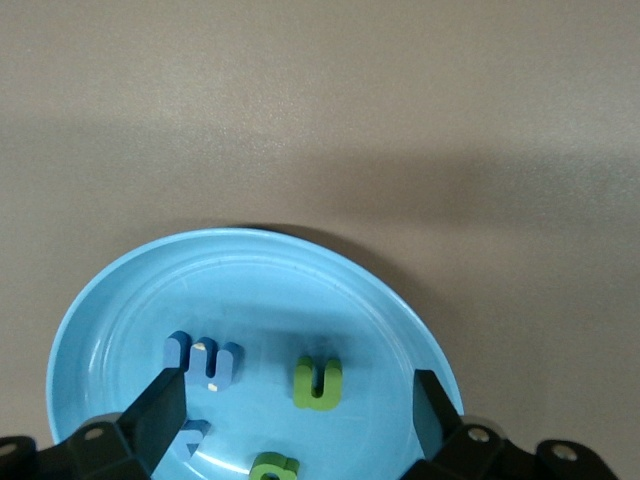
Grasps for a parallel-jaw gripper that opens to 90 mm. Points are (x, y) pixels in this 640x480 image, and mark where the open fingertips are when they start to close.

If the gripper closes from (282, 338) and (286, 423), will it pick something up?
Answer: No

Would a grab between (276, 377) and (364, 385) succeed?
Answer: Yes

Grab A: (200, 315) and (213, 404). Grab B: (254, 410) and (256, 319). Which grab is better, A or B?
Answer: A

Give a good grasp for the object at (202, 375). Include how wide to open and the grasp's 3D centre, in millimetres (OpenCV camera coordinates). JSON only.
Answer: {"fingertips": [[212, 394], [220, 329]], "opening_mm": 38, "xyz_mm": [-54, 60, 196]}

